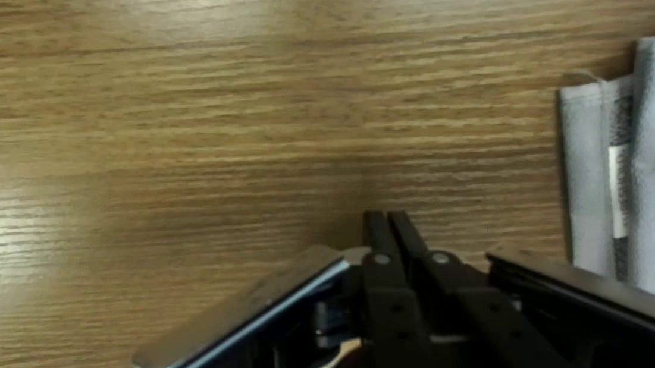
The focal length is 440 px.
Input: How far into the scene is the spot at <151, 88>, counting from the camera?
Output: Its depth is about 164 millimetres.
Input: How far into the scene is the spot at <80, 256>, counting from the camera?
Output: Its depth is about 178 millimetres.
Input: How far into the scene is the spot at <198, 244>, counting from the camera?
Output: Its depth is about 179 millimetres.
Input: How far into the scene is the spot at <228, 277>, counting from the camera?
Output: Its depth is about 183 millimetres.
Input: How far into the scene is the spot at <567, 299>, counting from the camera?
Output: Its depth is about 107 millimetres.
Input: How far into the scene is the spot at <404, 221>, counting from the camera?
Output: Its depth is about 159 millimetres.
